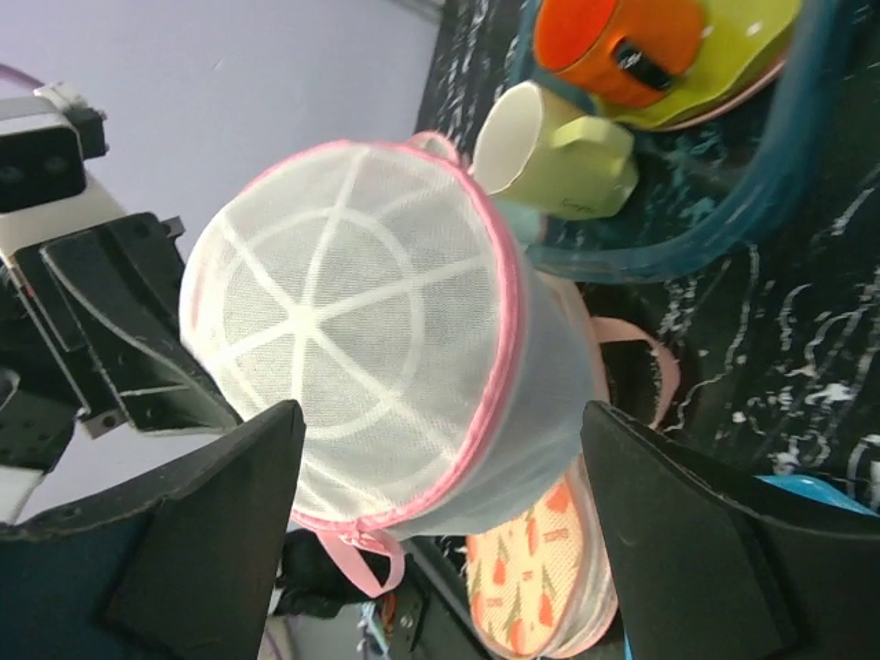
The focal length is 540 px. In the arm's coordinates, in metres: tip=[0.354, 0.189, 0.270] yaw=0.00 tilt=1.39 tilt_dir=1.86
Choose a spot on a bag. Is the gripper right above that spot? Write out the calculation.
Bag: pixel (362, 288)
Going straight down, the gripper lands at: (847, 464)
Offset right in the image: about -0.037 m
Offset up in the image: about 0.048 m
Image right, in the arm's axes = (cos(yaw), sin(yaw)) = (cos(0.00), sin(0.00)) = (1.000, 0.000)
Image up, in the arm's axes = (-sin(yaw), cos(yaw)) = (0.000, 1.000)
Move = offset right * image right + offset up * image up = -0.037 * (1.000, 0.000) + 0.048 * (0.000, 1.000) = (-0.037, 0.048) m
Goal = tip + move = (0.354, 0.189) + (-0.037, 0.048) = (0.317, 0.237) m
Distance to move = sqrt((-0.037)^2 + 0.048^2) = 0.061 m
Lined up (within 0.02 m)? 0.061 >= 0.02, so no
